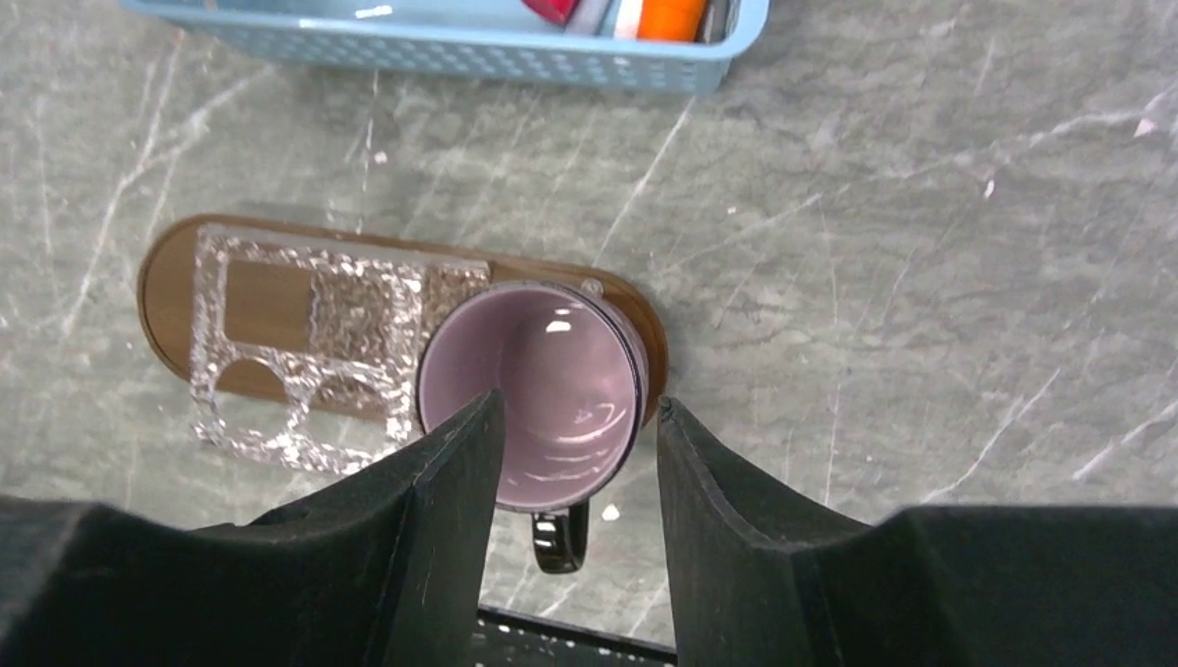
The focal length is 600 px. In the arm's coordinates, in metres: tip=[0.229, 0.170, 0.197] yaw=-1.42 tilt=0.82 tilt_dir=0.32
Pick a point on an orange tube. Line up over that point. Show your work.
Orange tube: pixel (668, 28)
Spot straight below the gripper: (621, 368)
Offset right in the image ≈ 0.012 m
Offset up in the image ≈ 0.156 m
Image right, in the arm's axes = (cos(yaw), sin(yaw)) = (cos(-1.42), sin(-1.42)) = (0.150, -0.989)
Image up, in the arm's axes = (-sin(yaw), cos(yaw)) = (0.989, 0.150)
Move = offset right · image right + offset up · image up = 0.012 · (0.150, -0.989) + 0.156 · (0.989, 0.150) = (0.156, 0.012) m
Goal = tip + move = (0.229, 0.170) + (0.156, 0.012) = (0.385, 0.182) m
Length of the move = √(0.156² + 0.012²) = 0.156 m
Lined up before moving (within 0.02 m)? 0.156 ≥ 0.02, so no
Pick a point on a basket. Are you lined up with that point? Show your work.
Basket: pixel (296, 31)
Spot straight below the gripper: (621, 368)
Offset right in the image ≈ -0.151 m
Offset up in the image ≈ 0.145 m
Image right, in the arm's axes = (cos(yaw), sin(yaw)) = (cos(-1.42), sin(-1.42)) = (0.150, -0.989)
Image up, in the arm's axes = (-sin(yaw), cos(yaw)) = (0.989, 0.150)
Move = offset right · image right + offset up · image up = -0.151 · (0.150, -0.989) + 0.145 · (0.989, 0.150) = (0.121, 0.171) m
Goal = tip + move = (0.229, 0.170) + (0.121, 0.171) = (0.350, 0.341) m
Length of the move = √(0.121² + 0.171²) = 0.209 m
Lined up (within 0.02 m)? 0.209 ≥ 0.02, so no
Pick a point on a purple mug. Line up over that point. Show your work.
Purple mug: pixel (534, 341)
Spot straight below the gripper: (621, 368)
Offset right in the image ≈ -0.056 m
Offset up in the image ≈ 0.003 m
Image right, in the arm's axes = (cos(yaw), sin(yaw)) = (cos(-1.42), sin(-1.42)) = (0.150, -0.989)
Image up, in the arm's axes = (-sin(yaw), cos(yaw)) = (0.989, 0.150)
Move = offset right · image right + offset up · image up = -0.056 · (0.150, -0.989) + 0.003 · (0.989, 0.150) = (-0.005, 0.056) m
Goal = tip + move = (0.229, 0.170) + (-0.005, 0.056) = (0.224, 0.226) m
Length of the move = √((-0.005)² + 0.056²) = 0.056 m
Lined up before moving (within 0.02 m)? 0.056 ≥ 0.02, so no
